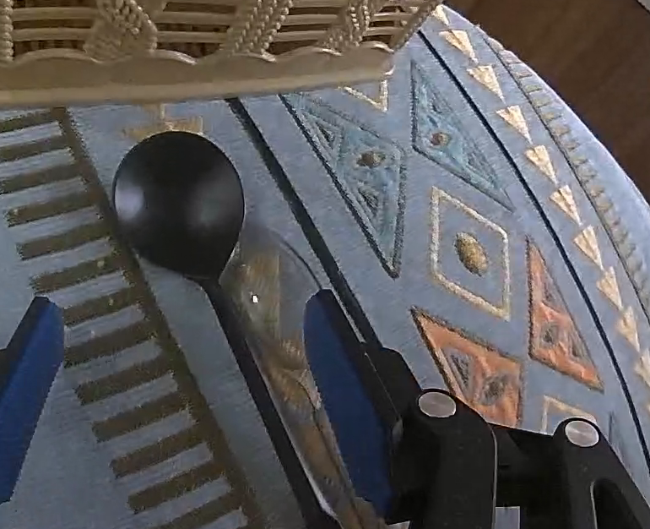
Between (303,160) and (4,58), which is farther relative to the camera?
(303,160)

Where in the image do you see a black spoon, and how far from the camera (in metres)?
(182, 201), 0.135 metres

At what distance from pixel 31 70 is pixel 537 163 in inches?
9.58

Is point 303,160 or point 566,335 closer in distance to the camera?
point 303,160

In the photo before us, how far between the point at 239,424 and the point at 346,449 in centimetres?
5.1

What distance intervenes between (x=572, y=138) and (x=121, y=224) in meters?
0.277

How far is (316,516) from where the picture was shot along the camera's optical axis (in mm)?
139

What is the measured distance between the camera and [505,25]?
49.4 centimetres

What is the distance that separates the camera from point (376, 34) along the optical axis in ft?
0.622

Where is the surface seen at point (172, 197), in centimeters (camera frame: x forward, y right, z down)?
(13.4, -4.1, -1.8)

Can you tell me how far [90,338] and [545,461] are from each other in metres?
0.111

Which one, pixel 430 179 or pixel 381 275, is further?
pixel 430 179

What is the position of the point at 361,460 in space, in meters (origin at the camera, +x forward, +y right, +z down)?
(0.089, 0.008, 0.035)

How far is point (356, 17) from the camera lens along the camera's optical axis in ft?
0.553

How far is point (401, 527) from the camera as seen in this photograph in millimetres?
151

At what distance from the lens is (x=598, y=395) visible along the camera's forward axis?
223 millimetres

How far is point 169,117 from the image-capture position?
0.533 feet

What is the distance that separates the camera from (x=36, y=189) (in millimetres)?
131

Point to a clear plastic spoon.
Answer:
(271, 294)
